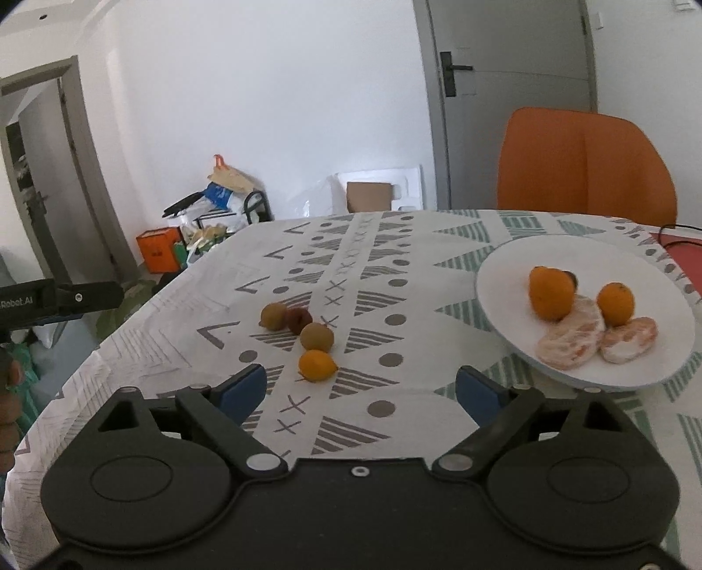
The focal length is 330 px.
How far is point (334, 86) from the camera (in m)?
1.476
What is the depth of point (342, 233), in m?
0.481
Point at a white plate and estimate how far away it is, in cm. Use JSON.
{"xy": [598, 264], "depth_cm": 27.5}
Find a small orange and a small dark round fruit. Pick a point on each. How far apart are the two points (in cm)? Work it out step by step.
Small orange: pixel (615, 299), depth ≈ 21.5 cm
Small dark round fruit: pixel (274, 313), depth ≈ 30.4 cm
Difference across the image ≈ 29.6 cm
Depth difference = 30.4 − 21.5 = 8.9 cm
Straight-line distance = √(difference across the image² + depth difference²) = √(29.6² + 8.9²) = 30.9 cm
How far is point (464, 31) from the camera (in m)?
1.151
